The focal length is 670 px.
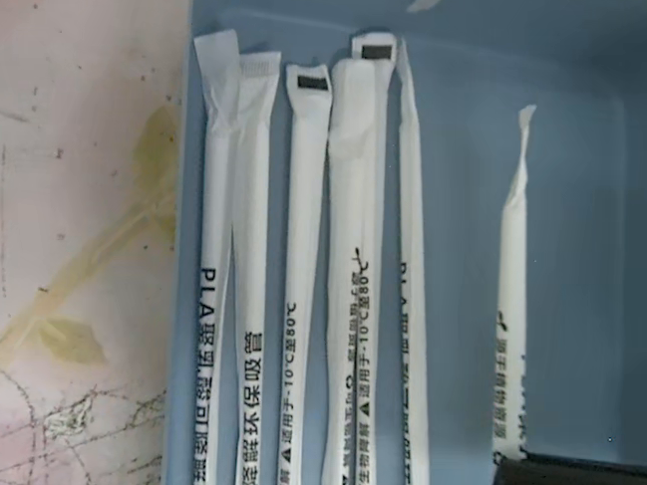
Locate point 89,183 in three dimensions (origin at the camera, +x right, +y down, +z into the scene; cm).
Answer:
(-7.2, -1.6, 19.7)

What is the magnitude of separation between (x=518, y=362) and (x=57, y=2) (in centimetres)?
17.4

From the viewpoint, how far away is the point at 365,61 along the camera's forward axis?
0.222 metres

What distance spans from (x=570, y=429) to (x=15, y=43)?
221mm

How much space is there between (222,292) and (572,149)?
141 millimetres

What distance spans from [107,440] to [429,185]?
13.0 centimetres

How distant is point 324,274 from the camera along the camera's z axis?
21.6 centimetres

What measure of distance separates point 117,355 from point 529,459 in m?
0.121

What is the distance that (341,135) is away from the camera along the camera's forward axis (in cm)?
21.7

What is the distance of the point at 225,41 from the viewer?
8.12 inches

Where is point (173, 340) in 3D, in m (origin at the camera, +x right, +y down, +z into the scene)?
(-0.046, 0.028, 0.197)

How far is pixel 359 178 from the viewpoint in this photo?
217mm

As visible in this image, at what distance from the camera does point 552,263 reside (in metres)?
0.249

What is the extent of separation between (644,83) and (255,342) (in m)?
0.169

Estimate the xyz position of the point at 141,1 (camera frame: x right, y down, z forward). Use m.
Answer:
(-0.058, -0.070, 0.207)

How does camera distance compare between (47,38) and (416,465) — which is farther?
(416,465)

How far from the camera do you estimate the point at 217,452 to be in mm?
201

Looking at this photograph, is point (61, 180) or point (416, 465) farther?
point (416, 465)

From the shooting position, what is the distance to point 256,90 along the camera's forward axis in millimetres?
210

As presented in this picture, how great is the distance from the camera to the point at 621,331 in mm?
259
